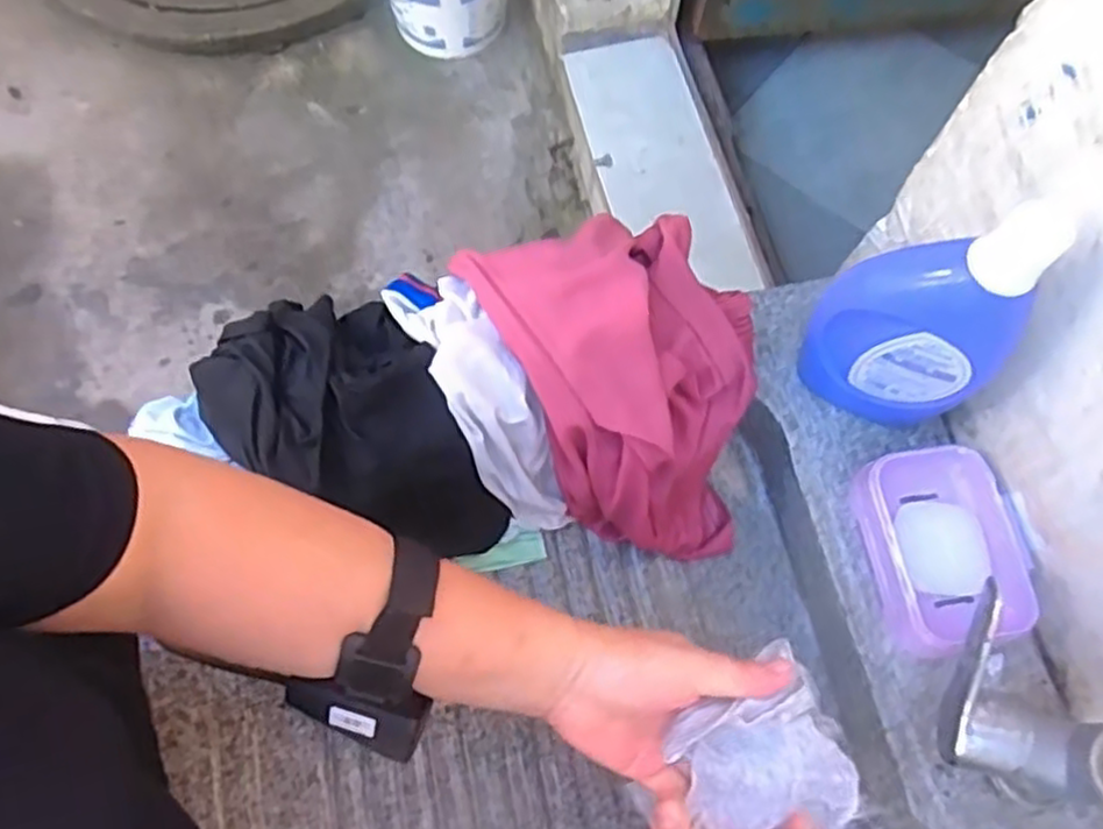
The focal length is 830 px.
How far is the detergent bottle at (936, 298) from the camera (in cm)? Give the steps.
Endpoints: (802, 338), (1074, 241)
Actual size: about 17.0 cm
Apparent size = sqrt((1074 - 802)^2 + (338 - 241)^2) = 289 px
Distance from the camera = focal length * actual size / apparent size = 830 * 17.0 / 289 = 48.8 cm
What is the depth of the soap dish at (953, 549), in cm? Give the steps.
Endpoints: (889, 453), (950, 654)
Actual size: about 13.3 cm
Apparent size = sqrt((950 - 889)^2 + (654 - 453)^2) = 210 px
Distance from the camera = focal length * actual size / apparent size = 830 * 13.3 / 210 = 52.6 cm
